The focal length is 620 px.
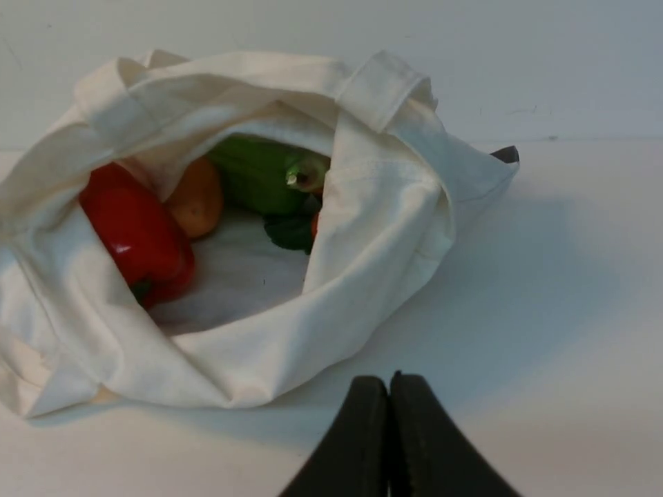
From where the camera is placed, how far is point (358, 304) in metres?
0.290

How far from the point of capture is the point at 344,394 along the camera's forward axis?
12.78 inches

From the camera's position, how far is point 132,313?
0.313m

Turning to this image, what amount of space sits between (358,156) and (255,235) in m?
0.178

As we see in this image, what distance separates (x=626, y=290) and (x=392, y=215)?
0.182 m

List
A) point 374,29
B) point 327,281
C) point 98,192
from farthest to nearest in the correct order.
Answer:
point 374,29, point 98,192, point 327,281

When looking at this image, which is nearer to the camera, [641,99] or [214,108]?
[214,108]

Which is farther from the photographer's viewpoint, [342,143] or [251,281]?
[251,281]

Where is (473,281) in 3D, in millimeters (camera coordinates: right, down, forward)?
(92, 21, 401)

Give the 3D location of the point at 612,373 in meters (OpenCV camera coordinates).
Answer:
(0.149, 0.066, 0.326)

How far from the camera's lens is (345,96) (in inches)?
11.09

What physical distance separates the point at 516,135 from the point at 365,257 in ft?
1.149

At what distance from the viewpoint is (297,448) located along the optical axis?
0.299 metres

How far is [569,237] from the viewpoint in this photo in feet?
1.433

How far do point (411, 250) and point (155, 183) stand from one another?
0.169m

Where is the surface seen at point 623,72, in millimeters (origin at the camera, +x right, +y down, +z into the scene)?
(255, -154, 539)

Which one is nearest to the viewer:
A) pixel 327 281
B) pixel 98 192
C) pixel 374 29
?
pixel 327 281

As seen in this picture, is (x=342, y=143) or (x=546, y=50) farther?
(x=546, y=50)

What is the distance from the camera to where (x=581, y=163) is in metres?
0.530

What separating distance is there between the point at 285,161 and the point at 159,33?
0.255 m

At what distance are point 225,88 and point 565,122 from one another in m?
0.373

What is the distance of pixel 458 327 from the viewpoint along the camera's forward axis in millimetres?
365

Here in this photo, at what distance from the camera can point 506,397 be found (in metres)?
0.317
